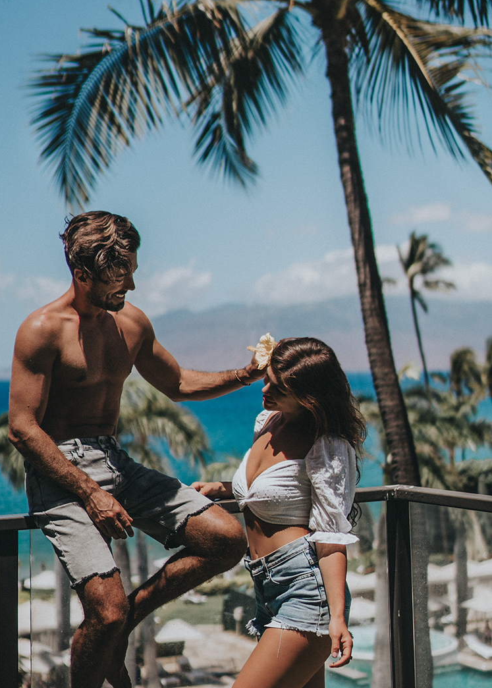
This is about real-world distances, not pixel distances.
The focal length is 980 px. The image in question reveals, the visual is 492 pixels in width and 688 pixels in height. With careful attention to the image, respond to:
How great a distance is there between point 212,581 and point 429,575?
2.85ft

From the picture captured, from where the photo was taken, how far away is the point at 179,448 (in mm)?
29531

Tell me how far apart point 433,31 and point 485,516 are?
7.06m

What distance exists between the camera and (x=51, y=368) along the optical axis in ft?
9.64

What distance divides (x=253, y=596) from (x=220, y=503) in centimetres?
69

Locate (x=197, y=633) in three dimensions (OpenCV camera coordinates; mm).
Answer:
(-183, 1091, 3723)

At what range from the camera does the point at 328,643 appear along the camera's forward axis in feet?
9.73

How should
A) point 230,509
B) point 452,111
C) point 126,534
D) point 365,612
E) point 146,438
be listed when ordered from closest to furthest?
1. point 126,534
2. point 230,509
3. point 365,612
4. point 452,111
5. point 146,438

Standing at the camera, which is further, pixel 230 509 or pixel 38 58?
pixel 38 58

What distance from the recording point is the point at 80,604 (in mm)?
3217

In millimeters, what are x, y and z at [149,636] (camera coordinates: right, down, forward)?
(-347, 1043, 3516)

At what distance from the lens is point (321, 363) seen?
3.03m

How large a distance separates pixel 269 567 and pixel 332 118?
804 cm

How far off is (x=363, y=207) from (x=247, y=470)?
762cm

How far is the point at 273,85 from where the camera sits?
11.0 m

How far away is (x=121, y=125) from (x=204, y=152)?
4.68ft

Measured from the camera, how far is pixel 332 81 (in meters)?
10.4

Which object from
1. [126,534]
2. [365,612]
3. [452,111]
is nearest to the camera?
[126,534]

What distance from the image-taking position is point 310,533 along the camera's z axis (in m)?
3.04

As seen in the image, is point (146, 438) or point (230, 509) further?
point (146, 438)

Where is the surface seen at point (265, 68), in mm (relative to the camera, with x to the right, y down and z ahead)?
(213, -3086, 10860)

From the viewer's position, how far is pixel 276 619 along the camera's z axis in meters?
2.98

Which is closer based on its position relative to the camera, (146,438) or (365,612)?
(365,612)
